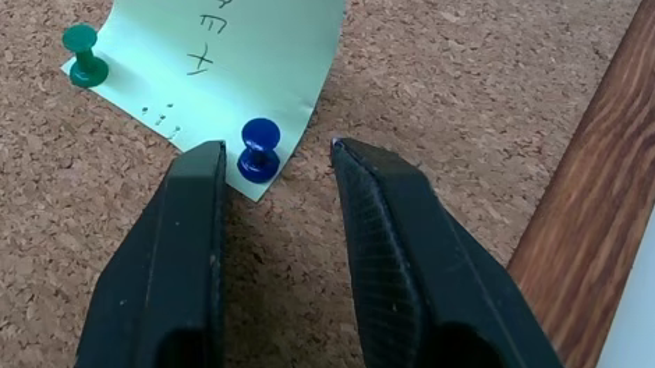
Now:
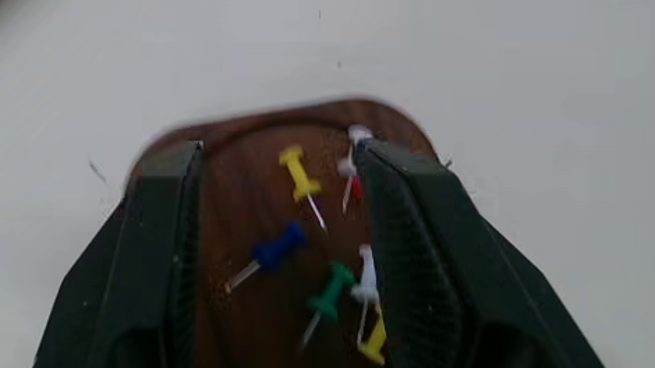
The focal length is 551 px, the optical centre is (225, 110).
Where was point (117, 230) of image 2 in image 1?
on the gripper
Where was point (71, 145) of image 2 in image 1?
out of view
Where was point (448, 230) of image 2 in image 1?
on the gripper
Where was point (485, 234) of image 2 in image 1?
on the gripper
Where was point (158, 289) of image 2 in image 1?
on the gripper
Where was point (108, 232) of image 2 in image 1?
on the gripper
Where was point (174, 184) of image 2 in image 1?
on the gripper
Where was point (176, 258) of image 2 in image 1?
on the gripper
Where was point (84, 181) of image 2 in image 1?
out of view
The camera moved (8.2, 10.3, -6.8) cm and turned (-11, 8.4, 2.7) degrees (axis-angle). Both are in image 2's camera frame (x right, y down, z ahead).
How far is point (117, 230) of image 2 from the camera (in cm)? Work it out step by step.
In image 1: it moves with the camera, so can't triangulate
Depth: about 7.2 cm
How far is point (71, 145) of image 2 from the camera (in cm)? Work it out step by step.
In image 1: out of view, so can't triangulate
Depth: about 14.7 cm
